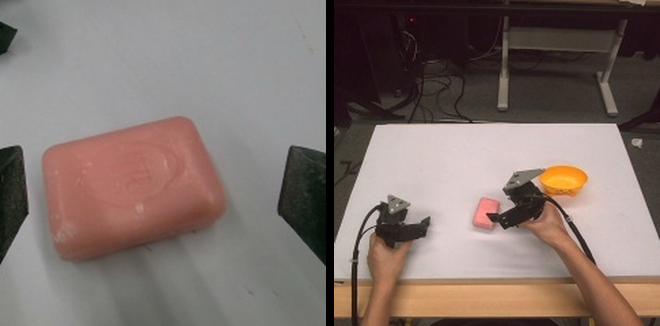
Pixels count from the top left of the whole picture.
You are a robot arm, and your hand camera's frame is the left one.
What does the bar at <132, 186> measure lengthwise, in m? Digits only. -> 0.076
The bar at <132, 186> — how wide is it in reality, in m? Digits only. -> 0.053
